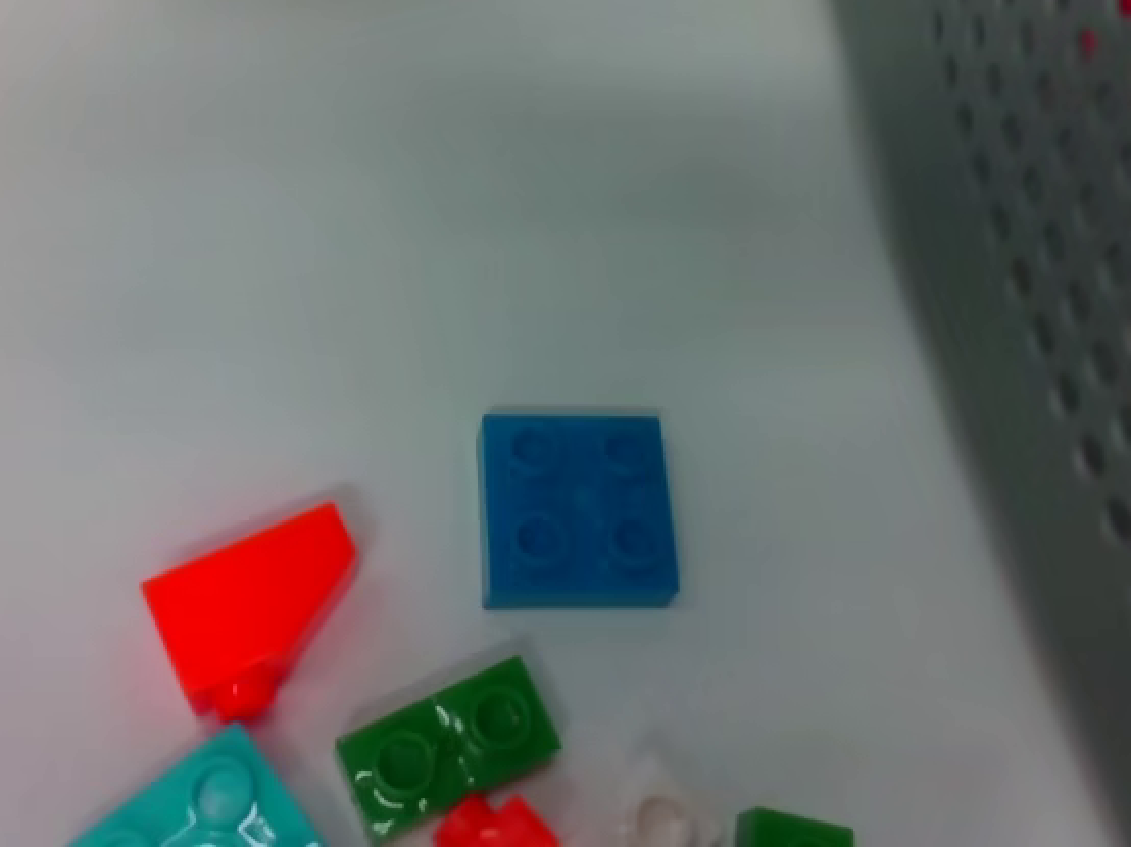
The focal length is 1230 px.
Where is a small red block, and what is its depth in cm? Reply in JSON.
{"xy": [235, 613], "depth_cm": 18.1}
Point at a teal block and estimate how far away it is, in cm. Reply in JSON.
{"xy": [221, 796], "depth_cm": 17.5}
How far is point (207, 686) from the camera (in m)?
0.177
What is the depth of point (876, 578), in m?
0.209
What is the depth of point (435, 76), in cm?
24.5
